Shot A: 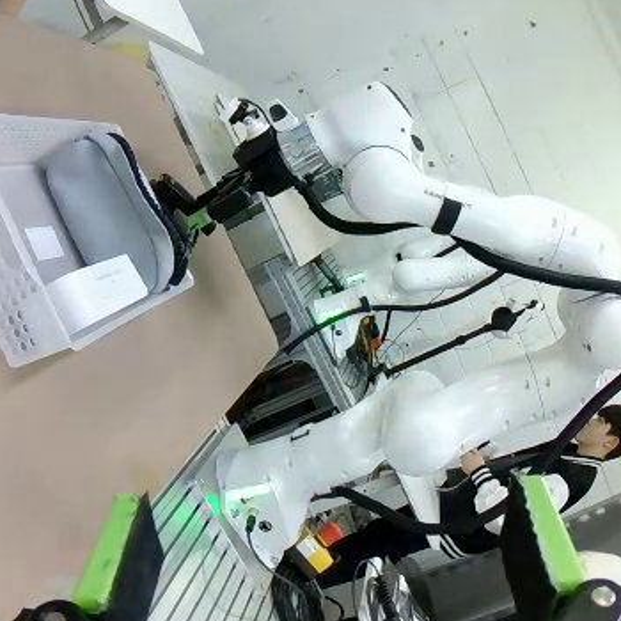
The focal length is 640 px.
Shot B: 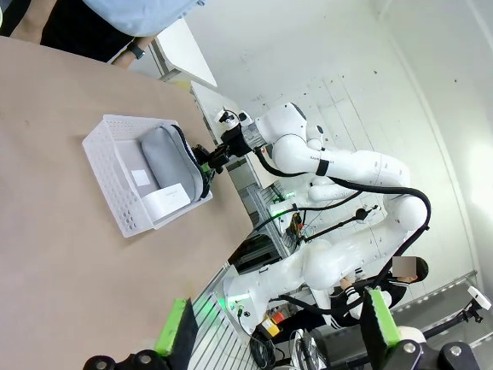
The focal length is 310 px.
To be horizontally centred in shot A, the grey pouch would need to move right.
